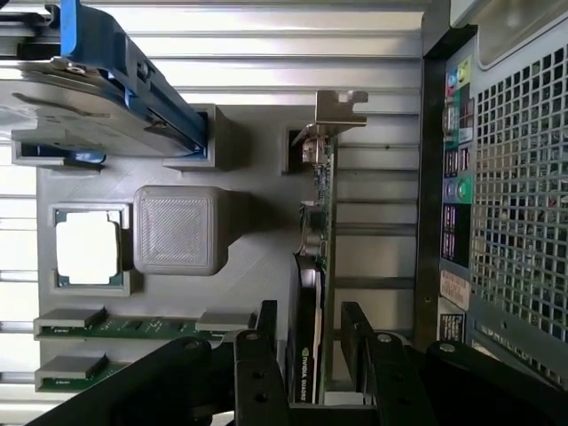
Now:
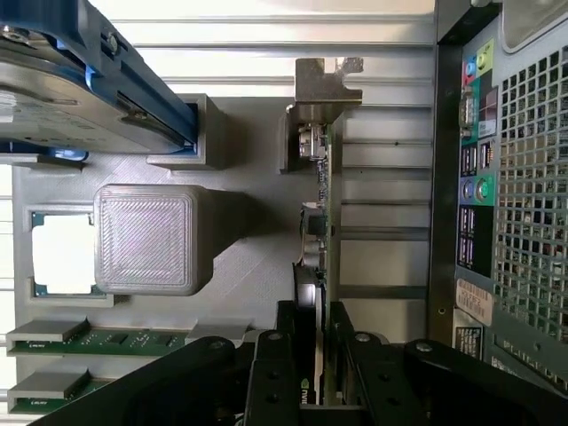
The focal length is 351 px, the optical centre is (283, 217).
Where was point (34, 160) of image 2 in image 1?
[60, 163]
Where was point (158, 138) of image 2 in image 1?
[172, 143]
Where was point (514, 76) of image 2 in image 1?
[487, 90]
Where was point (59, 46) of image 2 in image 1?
[109, 77]
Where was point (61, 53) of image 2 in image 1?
[108, 80]
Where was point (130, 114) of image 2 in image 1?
[153, 124]
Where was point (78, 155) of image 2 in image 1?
[96, 158]
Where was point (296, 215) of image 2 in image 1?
[296, 212]
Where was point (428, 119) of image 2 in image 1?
[415, 125]
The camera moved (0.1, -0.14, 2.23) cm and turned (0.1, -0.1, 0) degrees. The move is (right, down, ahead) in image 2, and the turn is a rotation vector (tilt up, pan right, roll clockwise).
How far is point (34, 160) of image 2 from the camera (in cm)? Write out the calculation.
Same point in image 1: (60, 163)
Lens distortion: small
Without the rotation = (60, 163) rotated by (-0.1, 0.1, 0) degrees = (61, 164)
Parallax in x = 61 − 34 = 27 px
Pixels from centre = 61 − 283 = -222 px
Depth = (focal length × move right − pixels from centre × move ahead) / parallax = (351 × 0.1 − (-222) × 2.23) / 27 = (35.1 − (-495.06)) / 27 = 530.16 / 27 = 19.6 cm
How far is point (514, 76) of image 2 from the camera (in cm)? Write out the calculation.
Same point in image 1: (487, 90)
Lens distortion: small
Without the rotation = (487, 90) rotated by (-0.1, 0.1, 0) degrees = (488, 91)
Parallax in x = 488 − 514 = -26 px
Pixels from centre = 488 − 283 = 205 px
Depth = (focal length × move right − pixels from centre × move ahead) / parallax = (351 × 0.1 − 205 × 2.23) / (-26) = (35.1 − 457.15) / (-26) = -422.05 / (-26) = 16.2 cm
